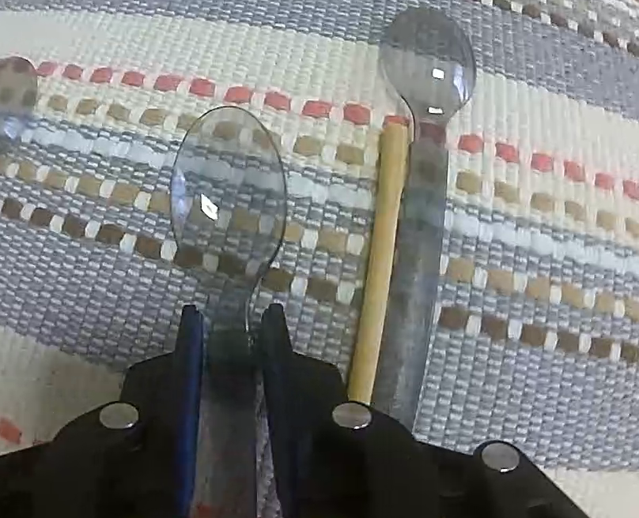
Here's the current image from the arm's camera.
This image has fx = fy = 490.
**Camera-to-spot at pixel column 375, row 388 range?
A. 12.6 centimeters B. 39.9 centimeters C. 22.4 centimeters D. 70.9 centimeters**
A

**Are the camera and the spot at pixel column 455, row 369 separated by more than 30 centimeters?
A. No B. Yes**
A

**Roughly how much farther back than the spot at pixel column 90, row 346 is the spot at pixel column 488, row 3?
A. 2.1 centimeters B. 3.8 centimeters**
B

**Depth of the spot at pixel column 297, row 249 from the viewer?
A. 13.7 centimeters B. 6.7 centimeters**
A

**I want to know how far the spot at pixel column 228, row 146 is from the camera.
A. 14.4 centimeters B. 25.1 centimeters**
A

**how far away is the spot at pixel column 297, row 249 from the spot at pixel column 577, row 18
A. 15.4 centimeters B. 3.6 centimeters C. 7.4 centimeters D. 31.9 centimeters**
A

**Camera distance of the spot at pixel column 577, row 18?
A. 7.8 centimeters B. 11.4 centimeters C. 24.2 centimeters D. 16.6 centimeters**
D

